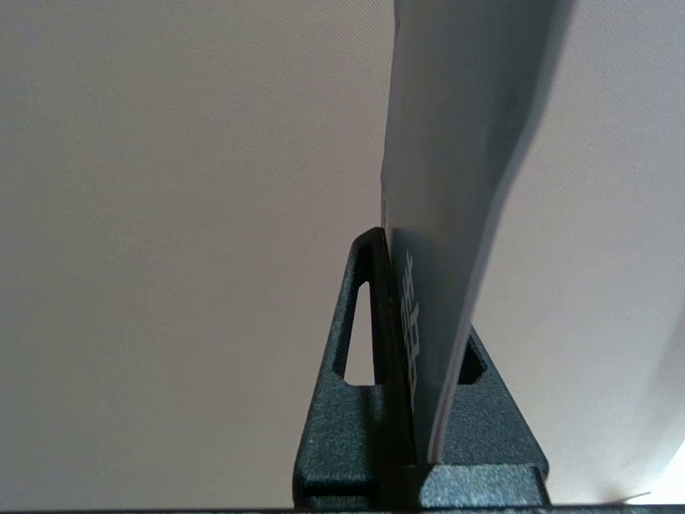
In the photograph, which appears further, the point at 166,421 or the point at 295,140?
the point at 166,421

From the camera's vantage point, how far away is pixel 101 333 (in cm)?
36.3

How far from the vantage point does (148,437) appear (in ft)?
1.492

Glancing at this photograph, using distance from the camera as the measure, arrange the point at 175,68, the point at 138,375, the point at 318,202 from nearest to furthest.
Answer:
the point at 175,68
the point at 318,202
the point at 138,375

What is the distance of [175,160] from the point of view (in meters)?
0.287

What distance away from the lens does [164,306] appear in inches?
14.07

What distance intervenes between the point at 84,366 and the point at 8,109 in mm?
216

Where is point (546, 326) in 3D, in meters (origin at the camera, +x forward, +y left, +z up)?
(0.459, -0.203, -0.069)

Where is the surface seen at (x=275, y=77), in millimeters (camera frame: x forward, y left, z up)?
(266, 38, 102)

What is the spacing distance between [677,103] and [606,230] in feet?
0.357

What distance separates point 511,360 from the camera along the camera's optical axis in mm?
484

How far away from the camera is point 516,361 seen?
487 mm

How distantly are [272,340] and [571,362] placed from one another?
0.335m

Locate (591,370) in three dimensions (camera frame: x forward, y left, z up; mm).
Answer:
(526, -285, -130)

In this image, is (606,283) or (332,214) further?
(606,283)

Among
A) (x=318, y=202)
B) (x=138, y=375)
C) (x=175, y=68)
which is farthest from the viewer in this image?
(x=138, y=375)

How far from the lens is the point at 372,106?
0.287m

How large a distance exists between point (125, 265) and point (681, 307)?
1.758 feet

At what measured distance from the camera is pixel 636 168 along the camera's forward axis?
1.160ft

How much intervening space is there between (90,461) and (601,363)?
0.556 meters

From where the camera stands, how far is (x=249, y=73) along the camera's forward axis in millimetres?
263

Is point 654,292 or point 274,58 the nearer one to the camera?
point 274,58

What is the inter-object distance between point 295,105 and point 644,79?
232 mm
